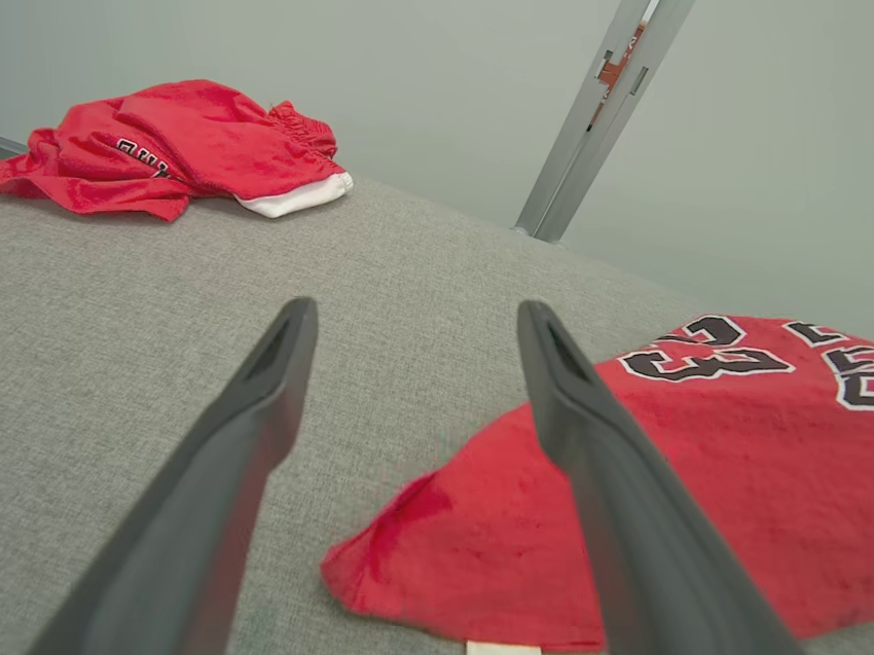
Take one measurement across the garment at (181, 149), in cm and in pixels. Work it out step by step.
Actual size ≈ 23.6 cm
Endpoints: (20, 155), (335, 145)
Apparent size = √((335 - 20)² + (155 - 145)²) = 315 px
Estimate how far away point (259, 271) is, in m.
0.28
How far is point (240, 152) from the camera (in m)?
0.33
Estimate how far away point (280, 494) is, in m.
0.19
